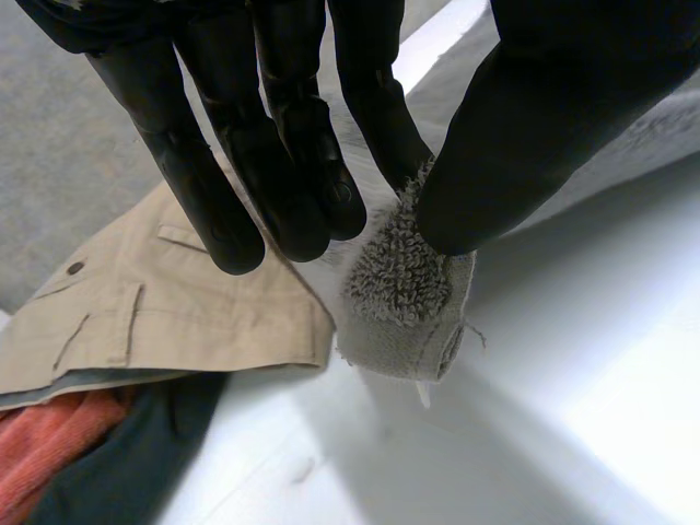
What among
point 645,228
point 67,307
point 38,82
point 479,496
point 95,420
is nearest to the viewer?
point 479,496

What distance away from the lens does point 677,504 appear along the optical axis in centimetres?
15.6

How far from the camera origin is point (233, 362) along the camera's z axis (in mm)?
274

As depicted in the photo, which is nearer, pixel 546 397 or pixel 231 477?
pixel 546 397

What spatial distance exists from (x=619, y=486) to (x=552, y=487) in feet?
0.080

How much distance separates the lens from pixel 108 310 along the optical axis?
0.284 meters

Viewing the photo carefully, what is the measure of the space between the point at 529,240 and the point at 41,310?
0.414 m

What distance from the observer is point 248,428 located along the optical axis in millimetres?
278

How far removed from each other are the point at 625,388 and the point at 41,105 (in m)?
0.733

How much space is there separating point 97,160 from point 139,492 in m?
0.544

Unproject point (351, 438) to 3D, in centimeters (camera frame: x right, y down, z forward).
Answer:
(0.0, 9.5, 23.7)

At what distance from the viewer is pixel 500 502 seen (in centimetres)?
18.2

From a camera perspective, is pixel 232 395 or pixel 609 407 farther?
pixel 232 395

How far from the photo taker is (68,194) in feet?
2.093

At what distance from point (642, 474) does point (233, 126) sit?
195mm

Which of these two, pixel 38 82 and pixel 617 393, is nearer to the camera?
pixel 617 393

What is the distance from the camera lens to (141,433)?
0.286m

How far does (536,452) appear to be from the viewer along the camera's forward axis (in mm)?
189

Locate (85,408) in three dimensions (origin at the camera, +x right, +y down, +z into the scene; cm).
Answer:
(-19.0, 10.2, 30.6)

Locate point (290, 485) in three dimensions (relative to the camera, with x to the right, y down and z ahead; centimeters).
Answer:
(-3.3, 12.1, 23.5)

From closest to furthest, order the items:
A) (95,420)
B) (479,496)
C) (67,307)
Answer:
(479,496) → (95,420) → (67,307)

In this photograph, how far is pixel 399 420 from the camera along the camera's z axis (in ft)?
0.753

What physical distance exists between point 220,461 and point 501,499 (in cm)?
17.2
